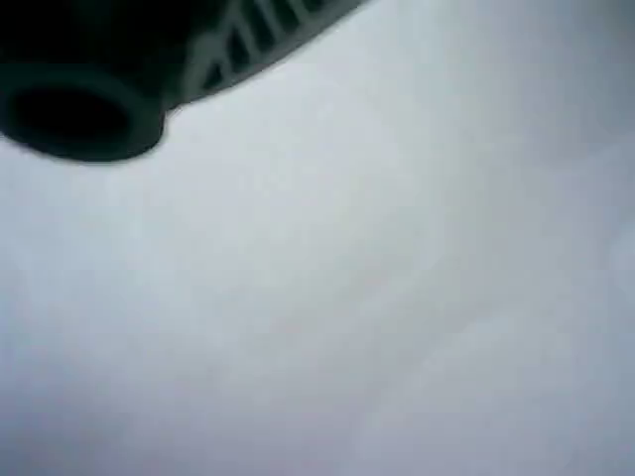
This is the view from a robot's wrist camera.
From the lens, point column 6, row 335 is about 209 millimeters away.
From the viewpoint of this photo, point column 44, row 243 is 201 millimeters away.
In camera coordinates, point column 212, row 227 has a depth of 208 millimeters.
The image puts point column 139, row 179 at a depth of 199 millimeters.
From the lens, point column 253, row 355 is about 227 millimeters away.
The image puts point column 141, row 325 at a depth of 216 millimeters.
